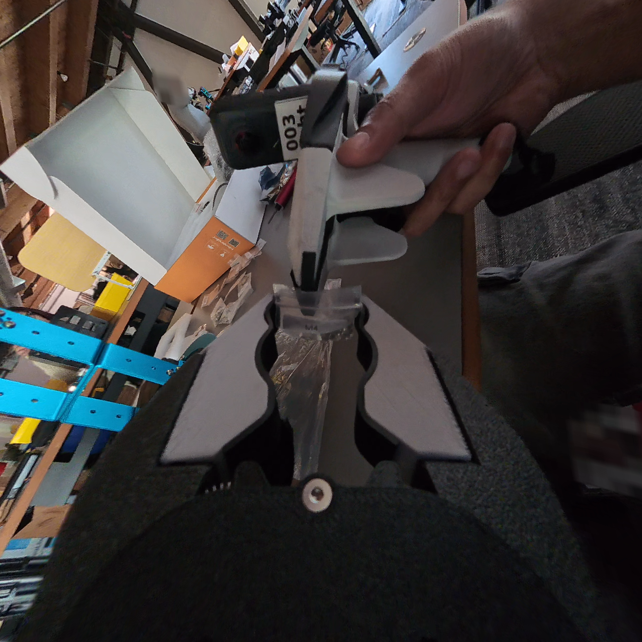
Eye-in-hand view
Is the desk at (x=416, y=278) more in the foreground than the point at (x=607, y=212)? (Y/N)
Y
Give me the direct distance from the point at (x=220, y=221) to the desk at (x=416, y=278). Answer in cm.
37.9 centimeters
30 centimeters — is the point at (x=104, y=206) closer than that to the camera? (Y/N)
N
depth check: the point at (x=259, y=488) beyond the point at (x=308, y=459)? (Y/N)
N
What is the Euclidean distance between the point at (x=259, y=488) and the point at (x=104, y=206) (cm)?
66.5 centimeters
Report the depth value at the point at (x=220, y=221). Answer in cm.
46.2 centimeters
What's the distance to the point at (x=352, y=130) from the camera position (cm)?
16.0 centimeters
